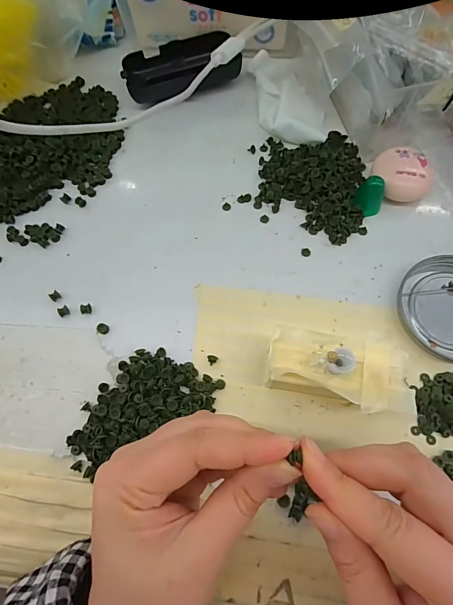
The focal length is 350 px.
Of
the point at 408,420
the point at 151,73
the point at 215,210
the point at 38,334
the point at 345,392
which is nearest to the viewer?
the point at 345,392

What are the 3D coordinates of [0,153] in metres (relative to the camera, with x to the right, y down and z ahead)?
(-0.199, -0.131, 0.308)

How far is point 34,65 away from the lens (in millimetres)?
301

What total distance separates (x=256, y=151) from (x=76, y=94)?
19.0 cm

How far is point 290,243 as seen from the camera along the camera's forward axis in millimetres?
284

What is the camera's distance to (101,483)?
0.499 ft

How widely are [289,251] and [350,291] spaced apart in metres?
0.057

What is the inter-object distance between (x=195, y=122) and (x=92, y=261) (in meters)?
0.167

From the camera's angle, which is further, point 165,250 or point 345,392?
point 165,250

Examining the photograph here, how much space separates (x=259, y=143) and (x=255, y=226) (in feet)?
0.289

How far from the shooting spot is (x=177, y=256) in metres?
0.284

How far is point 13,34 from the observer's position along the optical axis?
0.271 metres

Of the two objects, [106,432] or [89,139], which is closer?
[106,432]

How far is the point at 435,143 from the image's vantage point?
11.95 inches

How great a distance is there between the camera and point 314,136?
1.002 ft

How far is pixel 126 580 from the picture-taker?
5.70 inches

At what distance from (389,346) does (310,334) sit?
0.049 meters

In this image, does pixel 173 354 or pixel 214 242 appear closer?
pixel 173 354

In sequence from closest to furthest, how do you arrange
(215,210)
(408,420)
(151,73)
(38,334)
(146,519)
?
1. (146,519)
2. (408,420)
3. (38,334)
4. (215,210)
5. (151,73)

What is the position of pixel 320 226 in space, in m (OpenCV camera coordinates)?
(0.076, -0.062, 0.285)

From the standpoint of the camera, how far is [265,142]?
32.0 centimetres

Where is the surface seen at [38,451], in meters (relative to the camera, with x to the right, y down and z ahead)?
(-0.126, 0.100, 0.235)
